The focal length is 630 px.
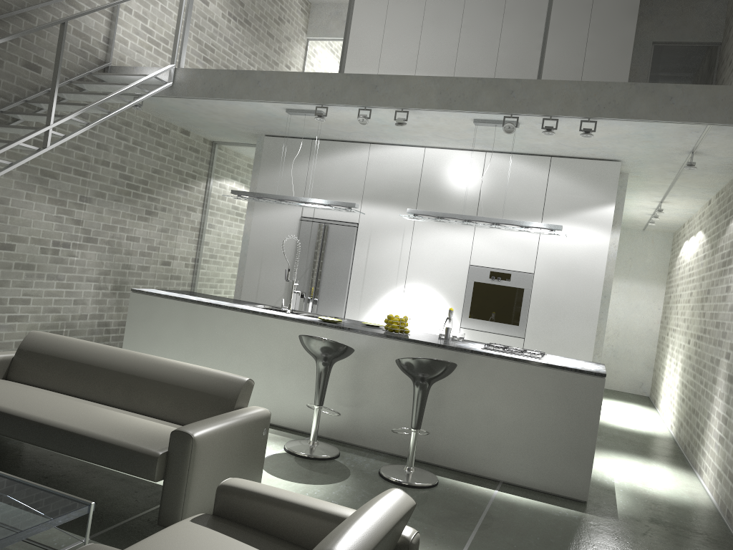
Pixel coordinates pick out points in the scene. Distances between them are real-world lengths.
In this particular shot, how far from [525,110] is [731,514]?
3.52 meters

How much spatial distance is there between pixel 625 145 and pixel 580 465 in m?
3.01

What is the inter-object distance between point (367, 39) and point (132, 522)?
8.31 metres

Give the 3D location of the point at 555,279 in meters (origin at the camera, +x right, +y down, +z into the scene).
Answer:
(2.00, 0.05, 6.70)

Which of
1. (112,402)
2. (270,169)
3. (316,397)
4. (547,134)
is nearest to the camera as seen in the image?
(112,402)

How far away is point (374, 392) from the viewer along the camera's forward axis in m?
5.32

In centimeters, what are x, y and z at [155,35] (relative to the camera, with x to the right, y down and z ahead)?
(-253, -288, 762)

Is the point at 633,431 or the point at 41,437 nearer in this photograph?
the point at 41,437

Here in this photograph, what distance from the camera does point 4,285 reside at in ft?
20.2

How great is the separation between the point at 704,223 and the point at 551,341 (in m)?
3.03

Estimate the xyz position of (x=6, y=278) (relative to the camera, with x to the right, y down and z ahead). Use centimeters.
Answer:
(-350, 4, 616)

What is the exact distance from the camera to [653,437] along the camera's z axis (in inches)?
302

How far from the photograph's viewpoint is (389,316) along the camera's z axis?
5605 mm

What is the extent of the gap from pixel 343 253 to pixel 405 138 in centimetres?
151

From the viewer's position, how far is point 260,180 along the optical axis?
7952 mm

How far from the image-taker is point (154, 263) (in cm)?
817

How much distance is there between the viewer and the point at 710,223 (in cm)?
761

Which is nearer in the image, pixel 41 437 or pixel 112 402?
pixel 41 437

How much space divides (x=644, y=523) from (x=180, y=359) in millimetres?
4127

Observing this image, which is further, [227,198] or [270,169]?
[227,198]

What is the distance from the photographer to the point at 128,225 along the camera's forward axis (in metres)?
7.64

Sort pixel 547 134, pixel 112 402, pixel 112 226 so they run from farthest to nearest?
1. pixel 112 226
2. pixel 547 134
3. pixel 112 402

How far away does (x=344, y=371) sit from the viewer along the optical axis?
542 cm
